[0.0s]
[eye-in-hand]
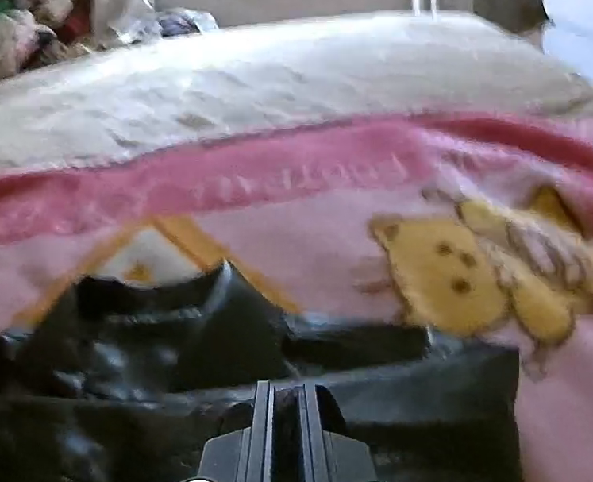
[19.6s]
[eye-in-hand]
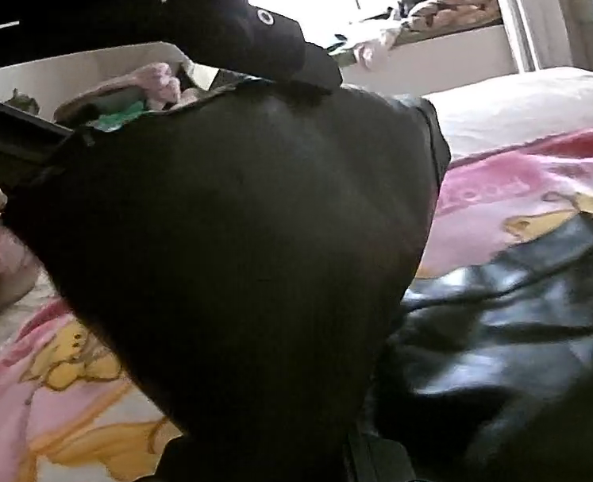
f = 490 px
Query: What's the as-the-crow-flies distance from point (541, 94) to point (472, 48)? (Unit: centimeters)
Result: roughly 168.0 cm
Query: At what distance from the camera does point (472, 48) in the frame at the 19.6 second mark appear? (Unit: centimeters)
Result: roughly 251.7 cm
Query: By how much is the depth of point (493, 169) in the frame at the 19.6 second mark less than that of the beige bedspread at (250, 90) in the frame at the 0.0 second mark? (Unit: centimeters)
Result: 24.1 cm
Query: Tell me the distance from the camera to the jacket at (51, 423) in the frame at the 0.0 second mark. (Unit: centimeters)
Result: roughly 23.1 cm
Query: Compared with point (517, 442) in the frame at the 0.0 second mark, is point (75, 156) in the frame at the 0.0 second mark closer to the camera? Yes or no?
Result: no
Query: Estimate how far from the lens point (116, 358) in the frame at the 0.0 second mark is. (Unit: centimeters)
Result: roughly 31.1 cm
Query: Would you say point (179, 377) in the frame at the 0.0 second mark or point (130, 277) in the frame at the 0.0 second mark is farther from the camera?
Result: point (130, 277) in the frame at the 0.0 second mark
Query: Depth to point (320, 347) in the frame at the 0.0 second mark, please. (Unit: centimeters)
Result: roughly 29.2 cm
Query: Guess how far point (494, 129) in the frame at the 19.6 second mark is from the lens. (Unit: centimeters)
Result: roughly 86.7 cm
